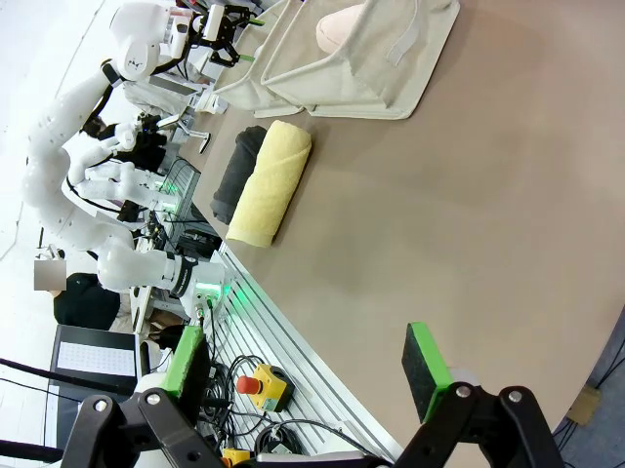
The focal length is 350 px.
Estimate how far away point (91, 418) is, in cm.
8.9
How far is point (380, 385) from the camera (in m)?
0.348
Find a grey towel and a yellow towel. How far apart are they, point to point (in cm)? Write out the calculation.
Grey towel: at (235, 171), depth ≈ 69.2 cm
Yellow towel: at (269, 186), depth ≈ 56.6 cm
Gap in the image plane ≈ 9.9 cm
Depth gap = 69.2 - 56.6 = 12.6 cm
Total distance = √(gap in the image plane² + depth gap²) = √(9.9² + 12.6²) = 16.0 cm
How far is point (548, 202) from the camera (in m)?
0.257
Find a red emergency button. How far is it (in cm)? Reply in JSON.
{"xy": [259, 383], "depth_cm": 66.1}
